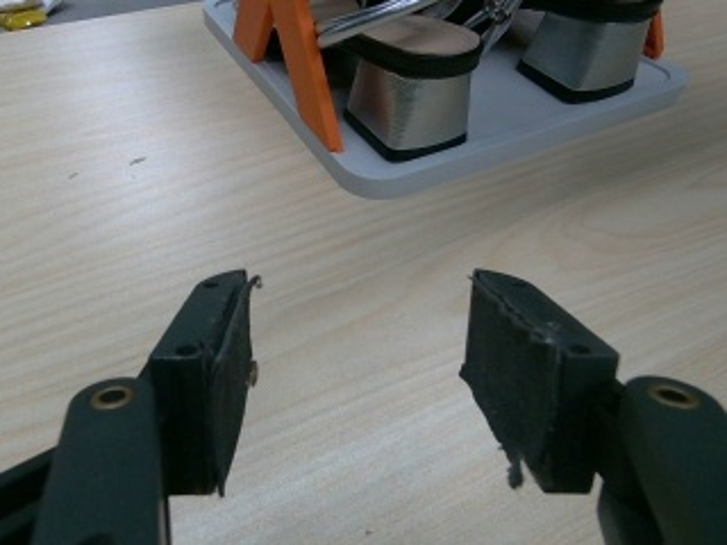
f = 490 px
### what depth is pixel (x=432, y=421) at
Reply in plain English.
Somewhere near 17.0 cm.

### Quick one: pixel (x=573, y=255) nearer the lens than pixel (x=500, y=334)?
no

### Tell me if pixel (x=516, y=96) is beyond 14 cm from the camera.
yes

### please estimate depth for pixel (x=369, y=141)
Reply in plain English.
It's roughly 25.4 cm from the lens.

### Please compute the straight-line distance between pixel (x=432, y=421) and pixel (x=573, y=255). Reply in plain English.
Roughly 11.0 cm in a straight line.

### Quick one: depth of pixel (x=387, y=198)? Reply in plain English.
The depth is 24.5 cm.

### How far do you reckon pixel (x=500, y=334) is from pixel (x=387, y=198)? Reply in plain English.
approx 16.2 cm

### Between pixel (x=369, y=141) and pixel (x=516, y=96), how far is it? Reply in plain English.
It's about 10.1 cm.

